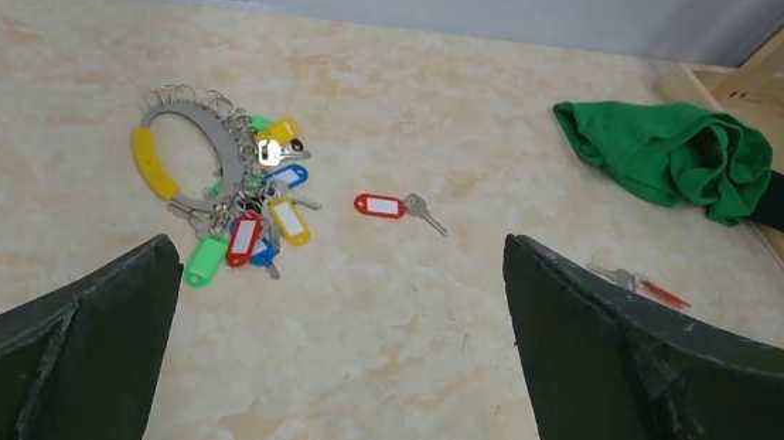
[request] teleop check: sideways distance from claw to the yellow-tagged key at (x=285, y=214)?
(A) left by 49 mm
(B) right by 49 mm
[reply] (A) left by 49 mm
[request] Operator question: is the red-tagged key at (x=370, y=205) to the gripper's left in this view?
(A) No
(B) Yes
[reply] (A) No
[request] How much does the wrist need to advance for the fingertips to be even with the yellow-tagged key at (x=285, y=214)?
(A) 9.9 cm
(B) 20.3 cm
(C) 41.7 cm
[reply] (B) 20.3 cm
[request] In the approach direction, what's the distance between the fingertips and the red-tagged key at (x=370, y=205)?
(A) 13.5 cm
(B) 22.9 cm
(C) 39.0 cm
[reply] (B) 22.9 cm
